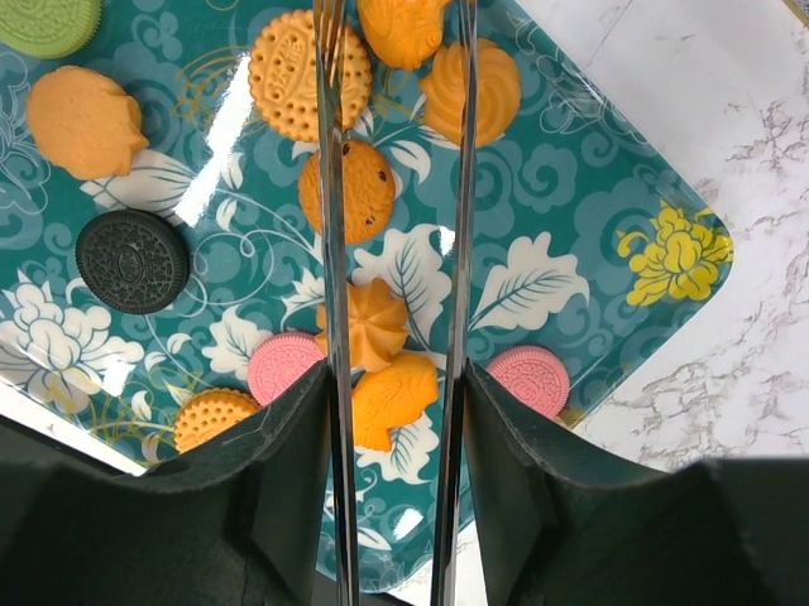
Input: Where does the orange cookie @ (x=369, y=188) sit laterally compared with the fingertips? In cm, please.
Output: Roughly 1.1 cm left for the orange cookie @ (x=369, y=188).
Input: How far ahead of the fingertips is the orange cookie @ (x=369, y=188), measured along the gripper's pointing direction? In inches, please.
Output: 3.6 in more.
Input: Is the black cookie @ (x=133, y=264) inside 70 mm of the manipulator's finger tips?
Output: no
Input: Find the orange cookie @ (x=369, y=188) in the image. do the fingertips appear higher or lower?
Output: In the image, the fingertips appear lower than the orange cookie @ (x=369, y=188).
